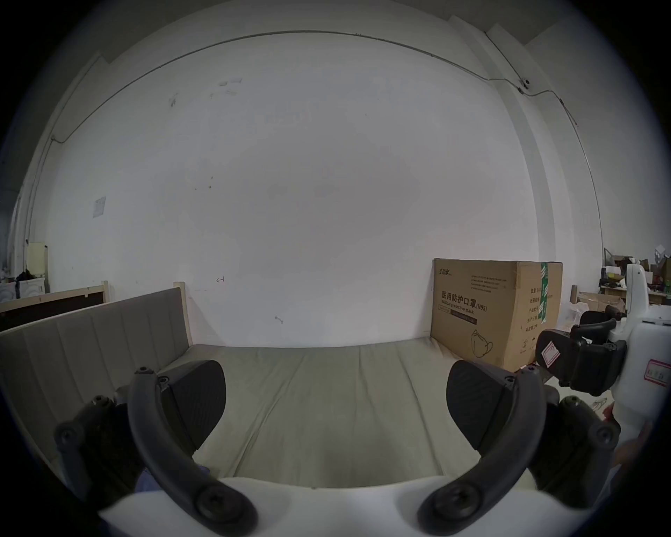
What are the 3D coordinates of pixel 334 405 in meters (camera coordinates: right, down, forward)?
(-0.004, 0.463, 0.579)

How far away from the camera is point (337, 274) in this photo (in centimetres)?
108.0

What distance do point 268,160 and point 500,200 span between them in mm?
1699

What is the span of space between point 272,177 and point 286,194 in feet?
0.441

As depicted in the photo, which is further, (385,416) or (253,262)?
(253,262)

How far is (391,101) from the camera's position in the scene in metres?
1.055

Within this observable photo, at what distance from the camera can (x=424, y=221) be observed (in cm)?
112.2

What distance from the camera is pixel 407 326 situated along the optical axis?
1144 millimetres

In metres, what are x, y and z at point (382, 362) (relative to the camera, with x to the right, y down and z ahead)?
(0.227, 0.448, 0.880)

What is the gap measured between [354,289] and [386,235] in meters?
0.358

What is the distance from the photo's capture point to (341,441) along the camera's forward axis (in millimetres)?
413

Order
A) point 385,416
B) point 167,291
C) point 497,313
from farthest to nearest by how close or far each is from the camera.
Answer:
1. point 167,291
2. point 497,313
3. point 385,416

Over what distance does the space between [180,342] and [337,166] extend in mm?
1350

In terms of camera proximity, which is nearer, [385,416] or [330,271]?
[385,416]

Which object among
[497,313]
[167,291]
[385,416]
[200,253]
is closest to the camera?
[385,416]

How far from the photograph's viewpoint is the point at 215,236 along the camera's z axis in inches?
39.04

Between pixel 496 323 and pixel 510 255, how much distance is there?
97.7 centimetres

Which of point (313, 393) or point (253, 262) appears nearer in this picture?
point (313, 393)

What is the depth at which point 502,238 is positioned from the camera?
117.6 centimetres

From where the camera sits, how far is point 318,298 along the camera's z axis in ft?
3.524

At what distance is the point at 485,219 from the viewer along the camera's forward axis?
1156 mm

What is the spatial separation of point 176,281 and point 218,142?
0.913 m

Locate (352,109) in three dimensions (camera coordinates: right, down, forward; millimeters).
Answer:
(110, -1059, 1035)
